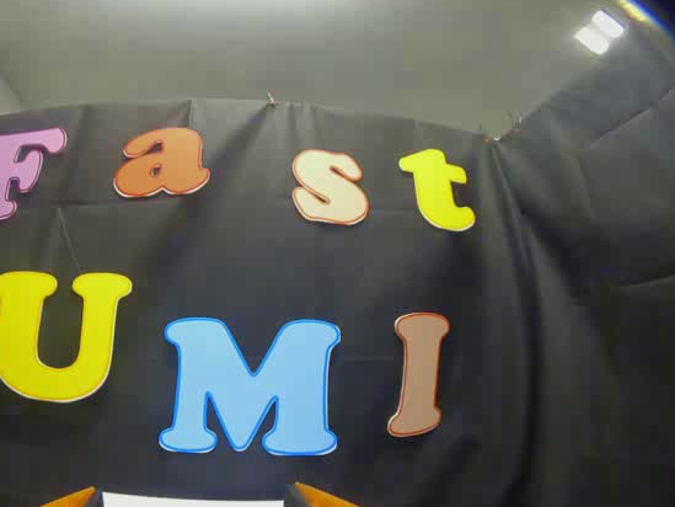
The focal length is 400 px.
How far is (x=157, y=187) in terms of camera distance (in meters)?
0.854

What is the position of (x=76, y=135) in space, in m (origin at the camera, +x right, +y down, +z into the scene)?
(-0.645, -0.402, 0.879)

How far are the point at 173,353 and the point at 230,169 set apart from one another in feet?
1.686

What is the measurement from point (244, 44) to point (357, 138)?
4.601ft

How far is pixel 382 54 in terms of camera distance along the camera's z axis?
2.090 m

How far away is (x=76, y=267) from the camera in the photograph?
0.711 m

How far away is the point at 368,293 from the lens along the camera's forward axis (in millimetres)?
860

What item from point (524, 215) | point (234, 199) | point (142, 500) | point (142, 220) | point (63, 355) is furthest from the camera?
point (524, 215)

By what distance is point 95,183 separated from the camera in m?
0.821

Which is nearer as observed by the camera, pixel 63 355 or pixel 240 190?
pixel 63 355

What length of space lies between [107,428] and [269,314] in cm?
41.3

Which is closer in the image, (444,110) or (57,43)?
(57,43)

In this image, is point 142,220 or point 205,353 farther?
point 142,220

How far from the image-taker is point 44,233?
2.386ft

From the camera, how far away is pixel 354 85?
7.535 feet

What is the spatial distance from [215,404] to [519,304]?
2.555ft

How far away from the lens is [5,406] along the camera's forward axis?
21.02 inches

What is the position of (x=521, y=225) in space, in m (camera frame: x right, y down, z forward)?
(0.532, -0.114, 1.062)

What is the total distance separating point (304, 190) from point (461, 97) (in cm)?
195.6

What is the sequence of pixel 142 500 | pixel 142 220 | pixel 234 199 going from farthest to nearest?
pixel 234 199 > pixel 142 220 > pixel 142 500

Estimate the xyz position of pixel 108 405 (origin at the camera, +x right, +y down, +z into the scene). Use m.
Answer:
(-0.417, 0.322, 0.610)

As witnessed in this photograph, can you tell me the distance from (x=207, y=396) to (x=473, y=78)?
2.486 m

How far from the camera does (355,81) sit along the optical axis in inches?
89.42
